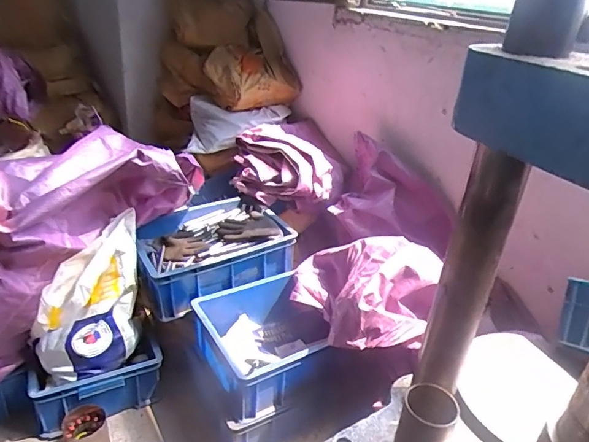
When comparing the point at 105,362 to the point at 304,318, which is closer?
the point at 105,362

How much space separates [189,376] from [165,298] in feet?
0.700

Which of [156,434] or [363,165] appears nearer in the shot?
[156,434]

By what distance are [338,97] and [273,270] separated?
1.994ft

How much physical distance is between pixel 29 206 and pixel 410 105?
3.342 feet

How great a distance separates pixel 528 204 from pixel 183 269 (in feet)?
2.782

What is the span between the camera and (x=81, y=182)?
3.172ft

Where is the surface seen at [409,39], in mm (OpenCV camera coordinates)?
(311, -491, 1255)

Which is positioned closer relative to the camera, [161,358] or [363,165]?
[161,358]

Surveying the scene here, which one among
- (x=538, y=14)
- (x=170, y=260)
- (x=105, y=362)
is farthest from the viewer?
(x=170, y=260)

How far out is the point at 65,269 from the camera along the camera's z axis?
0.953m

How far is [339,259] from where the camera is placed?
1.173 meters

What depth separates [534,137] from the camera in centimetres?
42.3

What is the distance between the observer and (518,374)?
814 millimetres

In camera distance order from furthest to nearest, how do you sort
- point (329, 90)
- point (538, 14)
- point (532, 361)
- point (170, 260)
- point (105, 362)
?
point (329, 90) → point (170, 260) → point (105, 362) → point (532, 361) → point (538, 14)

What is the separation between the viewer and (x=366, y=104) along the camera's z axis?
4.697 feet

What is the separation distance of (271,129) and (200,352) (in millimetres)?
739

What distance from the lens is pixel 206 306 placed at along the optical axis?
1.170m

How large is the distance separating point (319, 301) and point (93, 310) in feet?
1.734

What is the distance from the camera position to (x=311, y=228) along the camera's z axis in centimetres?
143.2

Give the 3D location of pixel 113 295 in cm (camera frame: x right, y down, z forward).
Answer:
(-42.2, 17.4, 108.3)

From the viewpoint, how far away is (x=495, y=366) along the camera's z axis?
827mm

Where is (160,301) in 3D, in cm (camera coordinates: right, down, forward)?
(-33.4, 20.1, 115.5)
